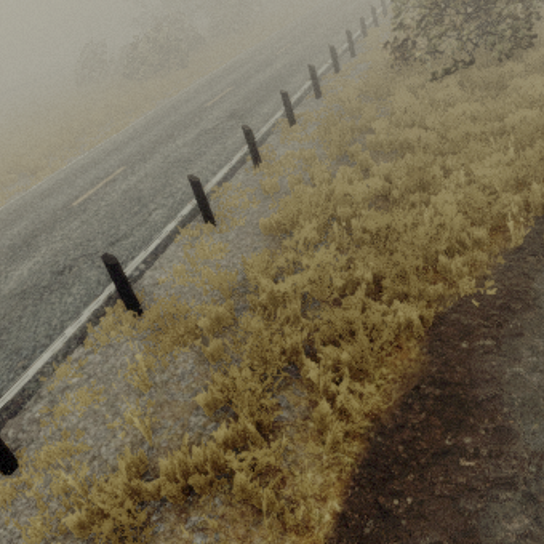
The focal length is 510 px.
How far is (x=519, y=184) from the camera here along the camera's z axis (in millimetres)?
8007

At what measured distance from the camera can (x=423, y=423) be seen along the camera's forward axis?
495cm

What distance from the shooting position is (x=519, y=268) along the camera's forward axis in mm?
6396

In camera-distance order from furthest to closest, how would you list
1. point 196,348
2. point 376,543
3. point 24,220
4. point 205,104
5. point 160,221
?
point 205,104
point 24,220
point 160,221
point 196,348
point 376,543

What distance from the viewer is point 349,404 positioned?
5.00 m

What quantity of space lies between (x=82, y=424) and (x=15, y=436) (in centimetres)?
86

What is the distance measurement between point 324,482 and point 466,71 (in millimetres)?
10633

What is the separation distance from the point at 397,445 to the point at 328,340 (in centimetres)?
151

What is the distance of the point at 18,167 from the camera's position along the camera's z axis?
57.0 feet

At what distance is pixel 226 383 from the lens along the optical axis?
5.37 m

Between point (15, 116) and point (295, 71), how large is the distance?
2182cm

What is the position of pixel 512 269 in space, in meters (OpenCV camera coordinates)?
(2.95, -0.06, 6.40)

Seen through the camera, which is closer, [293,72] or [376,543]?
[376,543]

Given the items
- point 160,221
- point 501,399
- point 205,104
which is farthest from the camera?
point 205,104

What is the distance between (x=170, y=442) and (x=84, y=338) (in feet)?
8.95

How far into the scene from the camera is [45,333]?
7.51 meters

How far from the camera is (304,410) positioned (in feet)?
17.5

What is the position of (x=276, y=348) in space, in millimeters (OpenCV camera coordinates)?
(33, 767, 5424)

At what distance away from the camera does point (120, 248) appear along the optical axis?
931 centimetres

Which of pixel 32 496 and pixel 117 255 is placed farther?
pixel 117 255

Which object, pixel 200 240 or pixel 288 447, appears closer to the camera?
pixel 288 447
